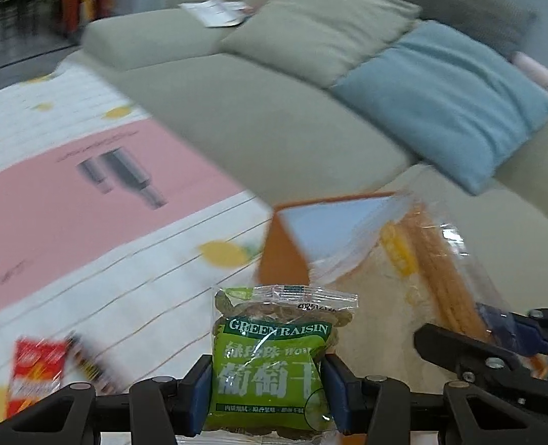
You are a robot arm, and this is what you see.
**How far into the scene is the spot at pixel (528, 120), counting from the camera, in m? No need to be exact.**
0.76

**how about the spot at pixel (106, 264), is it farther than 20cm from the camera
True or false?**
True

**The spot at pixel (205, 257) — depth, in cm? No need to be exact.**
48

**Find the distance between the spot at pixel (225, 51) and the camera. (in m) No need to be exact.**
1.09

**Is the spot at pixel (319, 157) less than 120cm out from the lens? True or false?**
True

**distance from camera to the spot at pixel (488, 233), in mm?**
645

